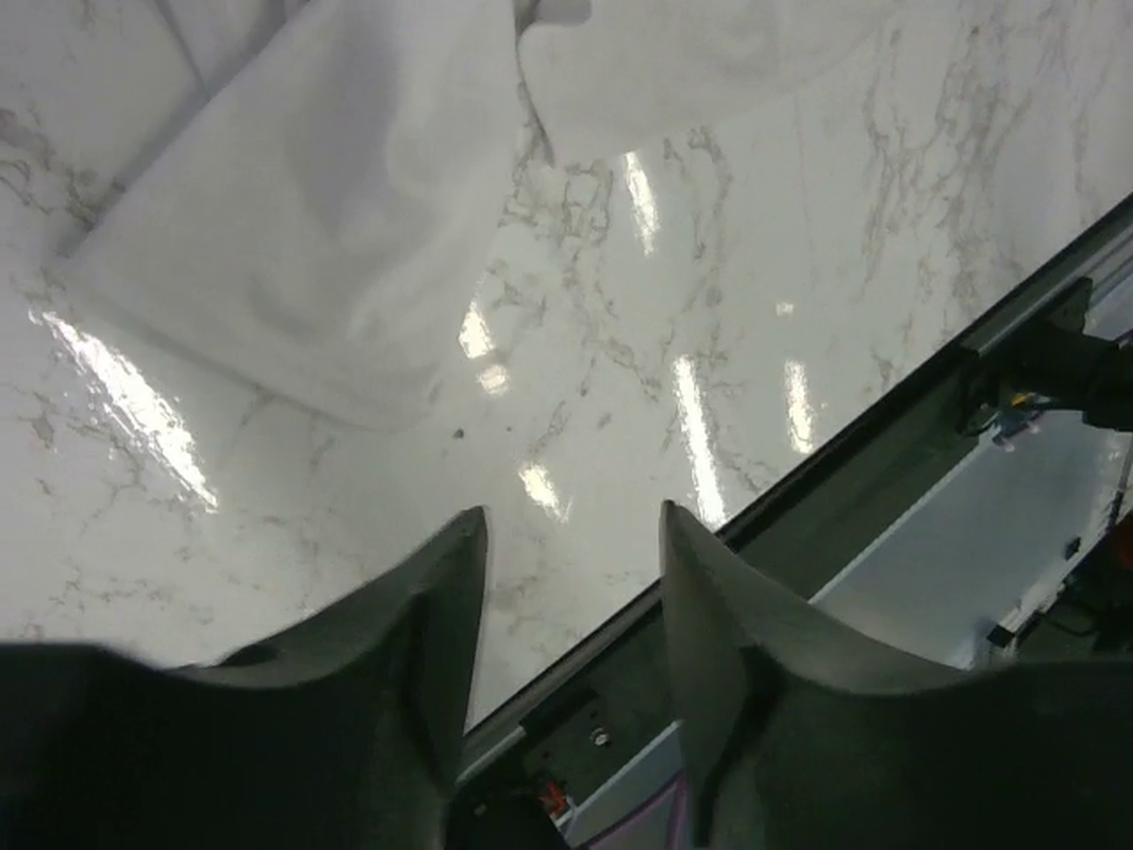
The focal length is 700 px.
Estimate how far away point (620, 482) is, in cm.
40.4
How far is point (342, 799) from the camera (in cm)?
6.1
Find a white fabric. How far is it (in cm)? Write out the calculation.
Pixel: (305, 238)
Endpoints: (207, 104), (487, 244)
Apparent span = √((487 − 207)² + (244 − 104)²) = 313 px
Physical span ≈ 11.2 cm
Distance from the camera = focal length × physical span / apparent span = 700 × 11.2 / 313 = 25.0 cm
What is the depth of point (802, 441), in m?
0.496
